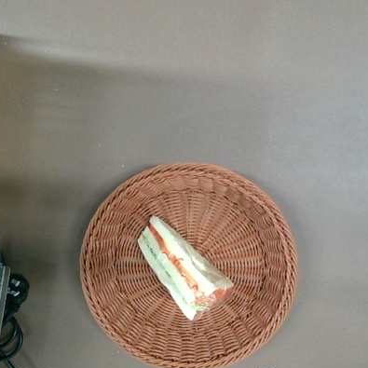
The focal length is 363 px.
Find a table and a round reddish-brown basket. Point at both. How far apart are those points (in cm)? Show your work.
Table: pixel (276, 84), depth ≈ 49.4 cm
Round reddish-brown basket: pixel (117, 308), depth ≈ 52.6 cm
Offset across the image ≈ 38.5 cm
Depth offset = 52.6 - 49.4 = 3.2 cm
Total distance = √(offset across the image² + depth offset²) = √(38.5² + 3.2²) = 38.6 cm
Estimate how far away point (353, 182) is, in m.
0.516
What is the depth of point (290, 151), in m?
0.509
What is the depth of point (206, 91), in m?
0.497
